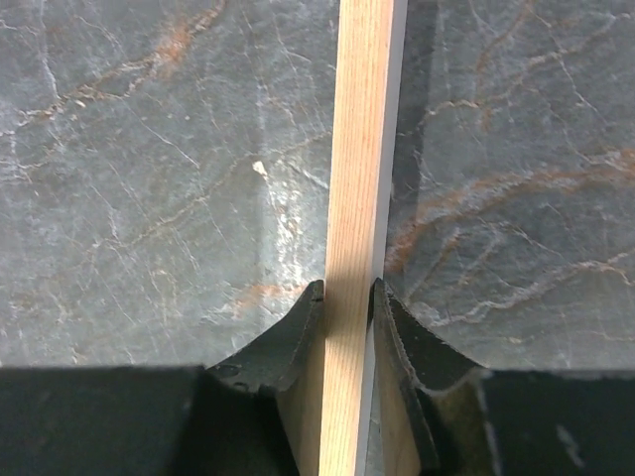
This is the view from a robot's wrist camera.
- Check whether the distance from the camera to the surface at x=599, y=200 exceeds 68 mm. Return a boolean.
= true
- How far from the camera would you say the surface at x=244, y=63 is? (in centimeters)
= 15.6
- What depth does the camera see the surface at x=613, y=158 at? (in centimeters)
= 12.1
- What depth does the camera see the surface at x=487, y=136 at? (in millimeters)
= 132
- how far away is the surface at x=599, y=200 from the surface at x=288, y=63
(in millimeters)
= 112
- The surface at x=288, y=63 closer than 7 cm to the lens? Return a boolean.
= false
